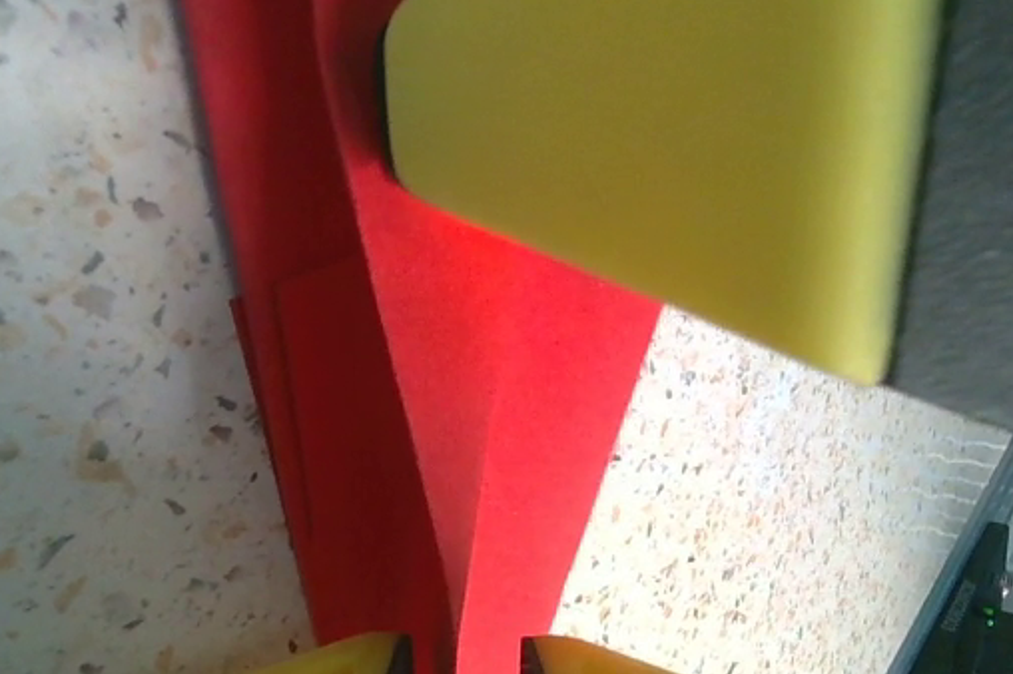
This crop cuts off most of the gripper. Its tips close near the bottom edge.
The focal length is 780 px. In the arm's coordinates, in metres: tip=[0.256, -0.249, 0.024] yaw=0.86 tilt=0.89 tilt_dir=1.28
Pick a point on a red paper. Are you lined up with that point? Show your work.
Red paper: at (445, 375)
Where the gripper would land if lowered vertically: (426, 651)
Error right in the image ≈ 0.005 m
Error up in the image ≈ 0.034 m
Image right, in the arm's axes = (cos(yaw), sin(yaw)) = (cos(0.86), sin(0.86)) = (0.652, 0.758)
Image up, in the arm's axes = (-sin(yaw), cos(yaw)) = (-0.758, 0.652)
Move = error right × image right + error up × image up = 0.005 × (0.652, 0.758) + 0.034 × (-0.758, 0.652) = (-0.023, 0.026) m
Goal = tip + move = (0.256, -0.249) + (-0.023, 0.026) = (0.233, -0.223) m
Distance to move = √((-0.023)² + 0.026²) = 0.035 m
Lined up (within 0.02 m)? 0.035 ≥ 0.02, so no
